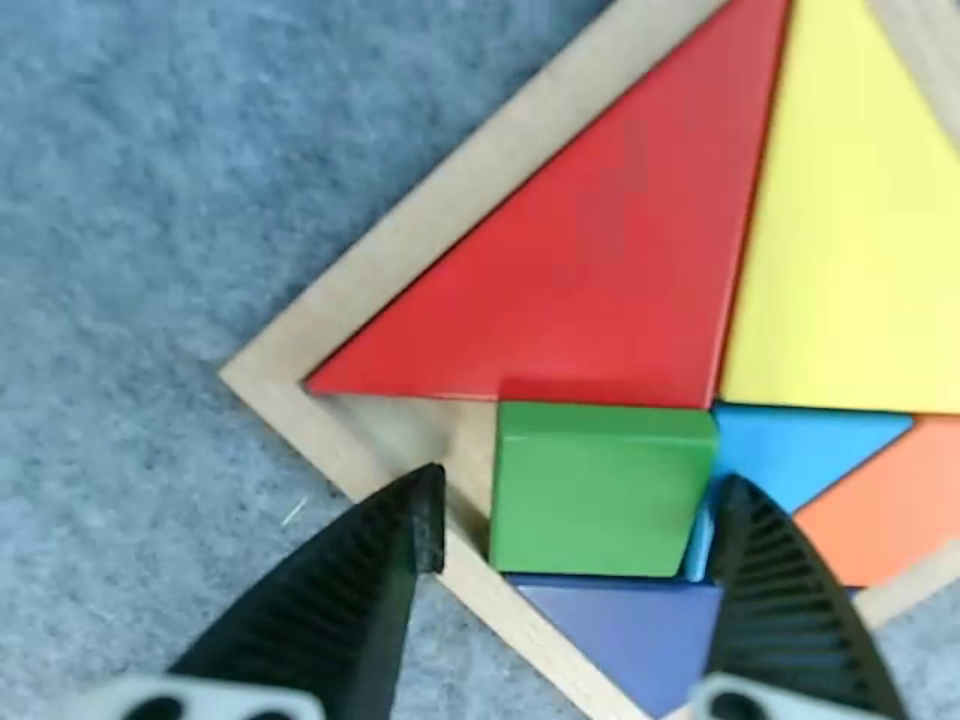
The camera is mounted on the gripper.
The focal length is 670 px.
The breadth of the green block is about 4 cm.
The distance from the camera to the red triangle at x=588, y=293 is 11 cm.
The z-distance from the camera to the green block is 11 cm.
